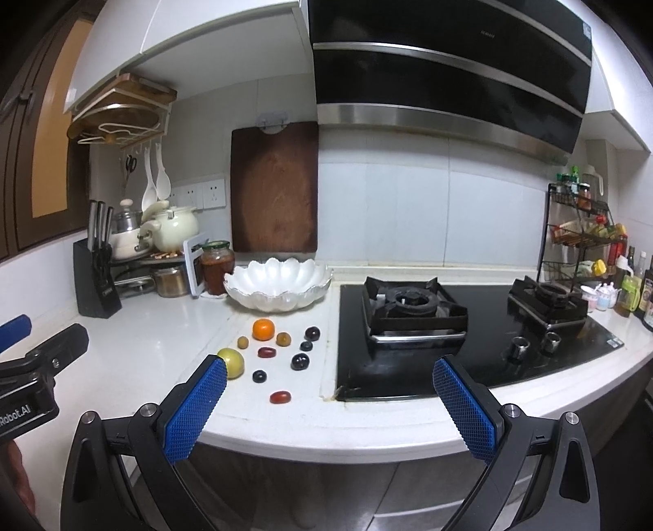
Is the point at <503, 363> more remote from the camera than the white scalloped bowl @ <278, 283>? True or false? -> false
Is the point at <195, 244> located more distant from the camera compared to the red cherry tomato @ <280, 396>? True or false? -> true
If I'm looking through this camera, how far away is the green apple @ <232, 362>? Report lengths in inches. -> 13.8 inches
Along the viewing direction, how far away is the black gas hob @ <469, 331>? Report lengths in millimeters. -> 473 millimeters
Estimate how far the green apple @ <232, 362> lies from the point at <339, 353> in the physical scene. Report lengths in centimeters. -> 18.2 centimeters
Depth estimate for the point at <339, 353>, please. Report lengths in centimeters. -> 42.5 centimeters
